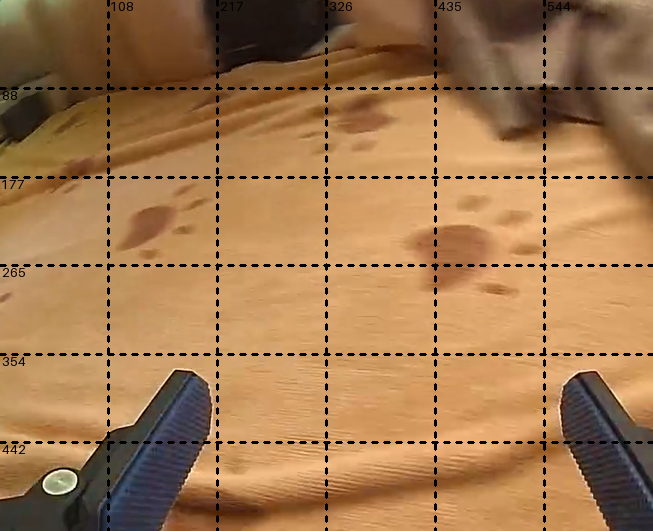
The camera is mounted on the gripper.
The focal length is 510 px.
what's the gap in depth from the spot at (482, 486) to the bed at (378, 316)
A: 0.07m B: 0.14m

A

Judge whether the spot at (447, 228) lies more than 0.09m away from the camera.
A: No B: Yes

B

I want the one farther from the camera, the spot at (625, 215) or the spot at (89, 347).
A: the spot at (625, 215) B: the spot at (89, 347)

B

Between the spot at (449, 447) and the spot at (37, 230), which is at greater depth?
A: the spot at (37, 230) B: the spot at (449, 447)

A

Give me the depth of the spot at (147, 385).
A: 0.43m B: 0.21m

B

